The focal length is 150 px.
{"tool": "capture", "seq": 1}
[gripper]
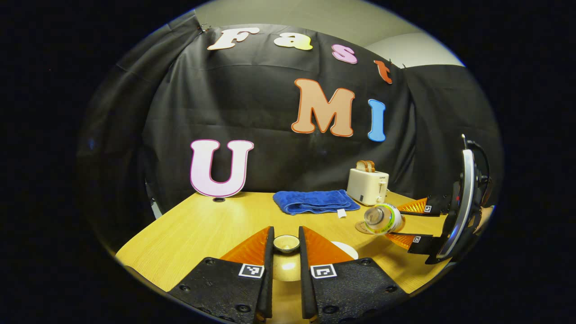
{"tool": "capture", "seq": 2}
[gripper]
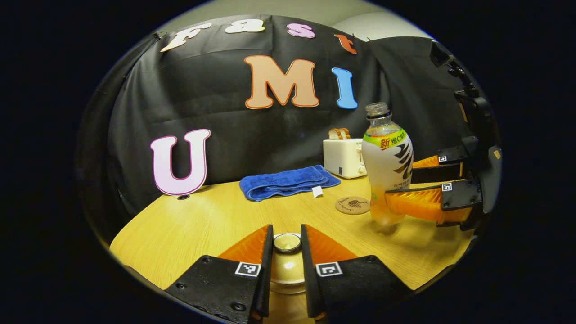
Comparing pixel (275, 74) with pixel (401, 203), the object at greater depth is pixel (275, 74).
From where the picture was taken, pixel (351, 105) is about 810 mm away.
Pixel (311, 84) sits 665 mm from the camera.
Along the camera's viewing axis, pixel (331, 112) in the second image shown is 774 mm out.
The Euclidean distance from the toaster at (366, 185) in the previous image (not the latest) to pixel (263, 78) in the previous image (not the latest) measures 815 mm.
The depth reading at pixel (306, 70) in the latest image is 624 mm.
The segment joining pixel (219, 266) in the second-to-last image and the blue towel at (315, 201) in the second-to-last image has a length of 558 mm.
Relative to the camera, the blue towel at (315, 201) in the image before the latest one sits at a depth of 590 mm.
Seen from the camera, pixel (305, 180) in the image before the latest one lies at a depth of 815 mm.
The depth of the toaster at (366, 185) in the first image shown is 620 mm.
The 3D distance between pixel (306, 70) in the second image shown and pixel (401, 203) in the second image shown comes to 806 mm.
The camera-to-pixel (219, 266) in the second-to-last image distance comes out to 64 mm.
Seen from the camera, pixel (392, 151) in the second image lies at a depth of 134 mm.
